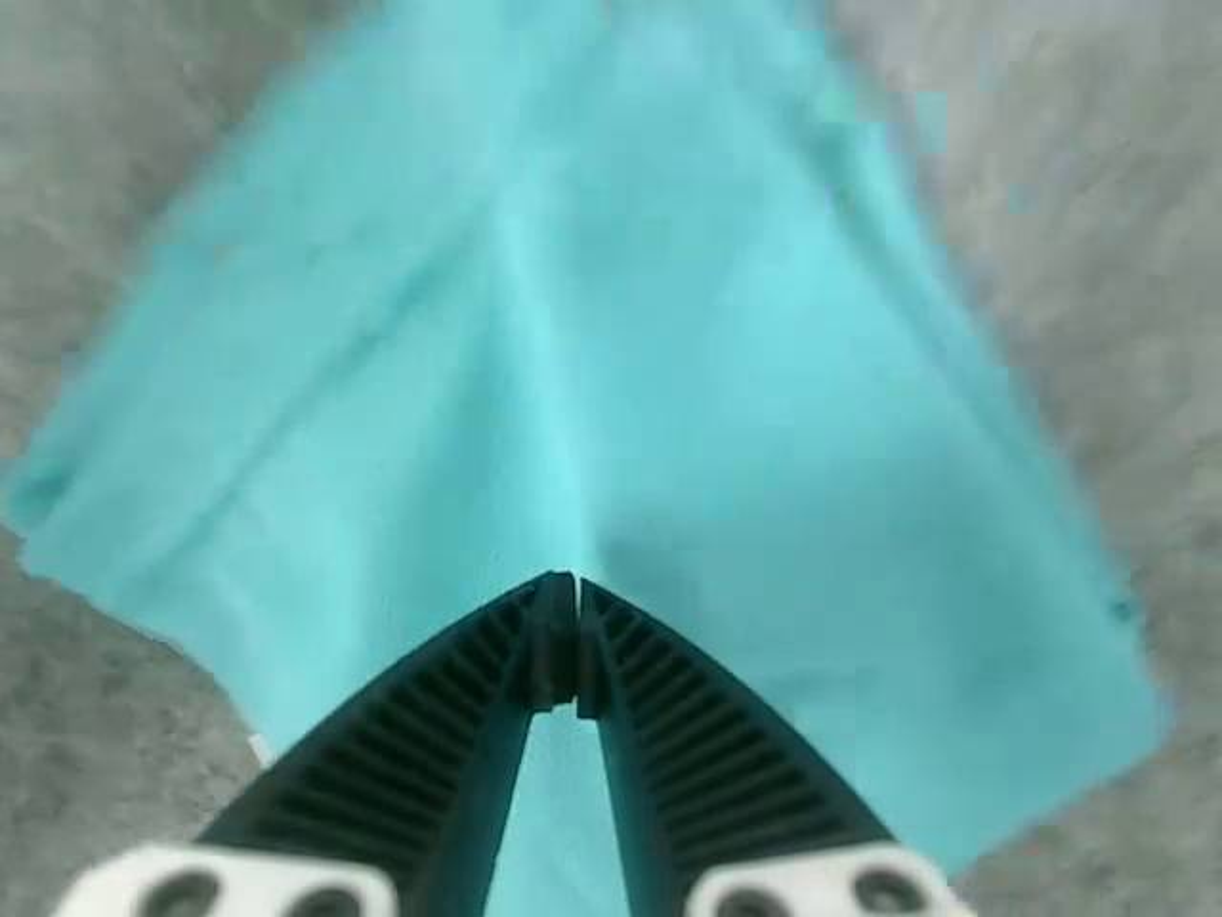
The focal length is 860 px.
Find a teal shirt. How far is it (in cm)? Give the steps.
Location: (632, 363)
Endpoints: (123, 302), (1063, 471)
Size in pixels = √((1063 - 123)² + (471 - 302)²) = 955 px
Actual size ≈ 17.3 cm
Distance from the camera = focal length × actual size / size in pixels = 860 × 17.3 / 955 = 15.6 cm
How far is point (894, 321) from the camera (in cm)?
15.6
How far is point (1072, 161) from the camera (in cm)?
15.1
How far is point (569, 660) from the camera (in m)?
0.120
